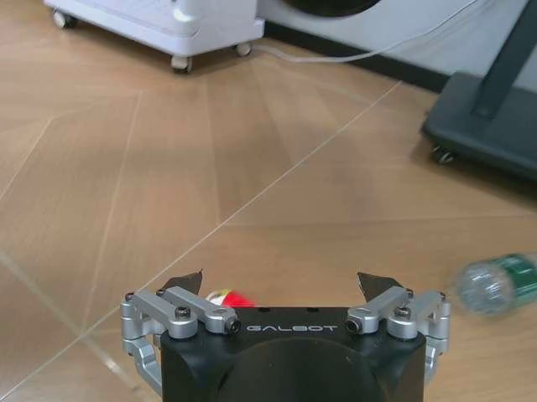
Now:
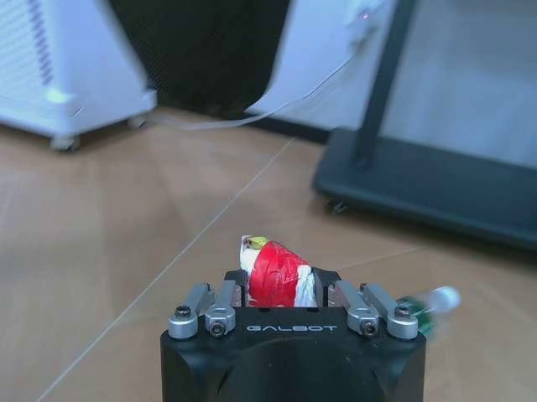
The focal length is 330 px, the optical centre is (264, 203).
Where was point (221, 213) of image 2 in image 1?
[320, 146]
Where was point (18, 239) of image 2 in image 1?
[146, 143]
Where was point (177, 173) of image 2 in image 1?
[280, 103]
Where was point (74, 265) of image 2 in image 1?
[189, 171]
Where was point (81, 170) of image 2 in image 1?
[194, 91]
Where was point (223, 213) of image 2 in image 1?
[323, 146]
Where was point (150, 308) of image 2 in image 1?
[252, 218]
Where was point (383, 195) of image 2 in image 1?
[503, 149]
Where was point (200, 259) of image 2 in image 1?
[298, 184]
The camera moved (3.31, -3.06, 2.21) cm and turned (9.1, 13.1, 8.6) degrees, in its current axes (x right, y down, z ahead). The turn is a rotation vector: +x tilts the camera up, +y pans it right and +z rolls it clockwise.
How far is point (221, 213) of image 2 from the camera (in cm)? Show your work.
Same point in image 1: (320, 146)
Lens distortion: small
Without the rotation = (320, 146) rotated by (-9.1, -13.1, -8.6) degrees = (239, 197)
Shift in x = 239 - 221 = 18 px
Pixels from centre = 239 - 264 = -25 px
Depth = (focal length * move right - pixels from centre * move ahead) / shift = (330 * 3.31 - (-25) * 2.21) / 18 = (1092.3 - (-55.25)) / 18 = 1147.55 / 18 = 63.8 cm
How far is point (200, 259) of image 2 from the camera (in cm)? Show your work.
Same point in image 1: (298, 184)
Lens distortion: small
Without the rotation = (298, 184) rotated by (-9.1, -13.1, -8.6) degrees = (223, 237)
Shift in x = 223 - 200 = 23 px
Pixels from centre = 223 - 264 = -41 px
Depth = (focal length * move right - pixels from centre * move ahead) / shift = (330 * 3.31 - (-41) * 2.21) / 23 = (1092.3 - (-90.61)) / 23 = 1182.91 / 23 = 51.4 cm
